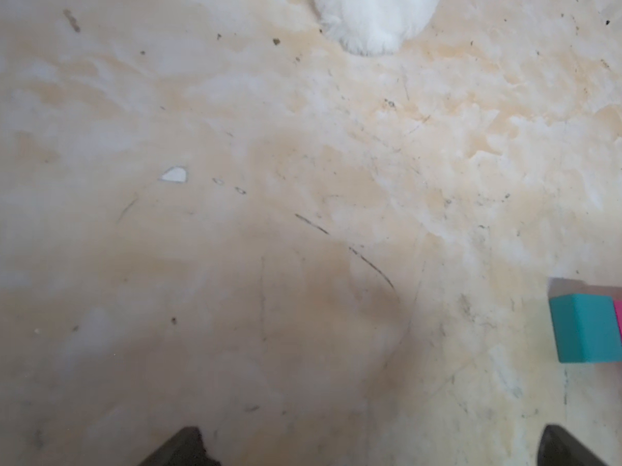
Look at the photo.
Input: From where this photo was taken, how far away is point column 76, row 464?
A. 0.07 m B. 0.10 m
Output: B. 0.10 m
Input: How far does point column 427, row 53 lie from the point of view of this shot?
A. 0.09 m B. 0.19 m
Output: B. 0.19 m
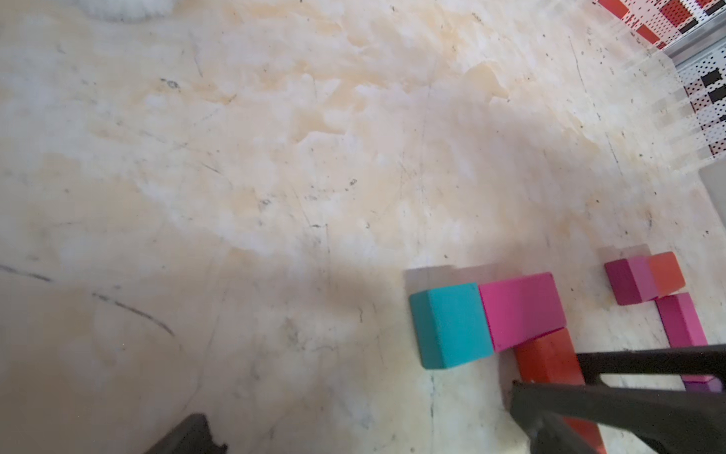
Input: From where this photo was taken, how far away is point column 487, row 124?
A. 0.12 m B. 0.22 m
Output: B. 0.22 m
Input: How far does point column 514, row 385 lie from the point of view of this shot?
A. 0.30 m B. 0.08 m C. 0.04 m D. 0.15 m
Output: D. 0.15 m
